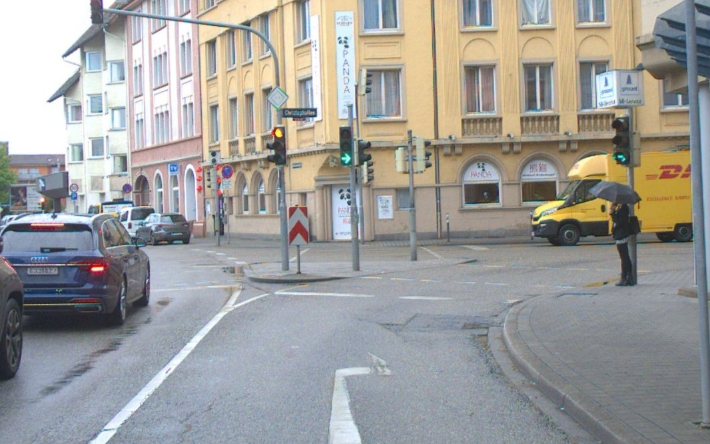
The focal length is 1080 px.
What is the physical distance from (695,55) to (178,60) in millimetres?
51882

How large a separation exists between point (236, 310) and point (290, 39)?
1251 inches

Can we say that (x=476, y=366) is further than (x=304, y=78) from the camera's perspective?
No

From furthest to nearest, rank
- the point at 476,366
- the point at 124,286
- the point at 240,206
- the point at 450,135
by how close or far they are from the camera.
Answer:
1. the point at 240,206
2. the point at 450,135
3. the point at 124,286
4. the point at 476,366

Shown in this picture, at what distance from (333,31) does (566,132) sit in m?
10.0

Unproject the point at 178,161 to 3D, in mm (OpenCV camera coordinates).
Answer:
(-10166, -3351, 61854)

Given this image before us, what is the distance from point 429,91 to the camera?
42.8m

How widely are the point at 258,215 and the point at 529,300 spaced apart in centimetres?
3516

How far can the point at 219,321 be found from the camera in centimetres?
1402

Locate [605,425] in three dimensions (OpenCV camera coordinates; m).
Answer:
(1.68, 1.29, 7.23)

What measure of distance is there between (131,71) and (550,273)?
173ft

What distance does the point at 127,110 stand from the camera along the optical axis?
74.5 m

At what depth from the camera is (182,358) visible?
35.2ft

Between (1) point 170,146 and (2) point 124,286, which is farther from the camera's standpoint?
(1) point 170,146

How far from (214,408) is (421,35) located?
35825mm

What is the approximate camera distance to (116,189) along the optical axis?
72444mm

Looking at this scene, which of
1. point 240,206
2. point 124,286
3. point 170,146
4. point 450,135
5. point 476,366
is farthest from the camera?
point 170,146

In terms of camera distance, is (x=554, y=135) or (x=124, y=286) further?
(x=554, y=135)

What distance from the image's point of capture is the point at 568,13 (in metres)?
42.6

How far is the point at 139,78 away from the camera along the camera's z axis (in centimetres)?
6981

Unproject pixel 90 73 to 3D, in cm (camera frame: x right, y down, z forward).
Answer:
(-1933, -1034, 7832)

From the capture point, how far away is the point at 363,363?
1032cm

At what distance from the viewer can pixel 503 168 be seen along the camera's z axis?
43092 millimetres
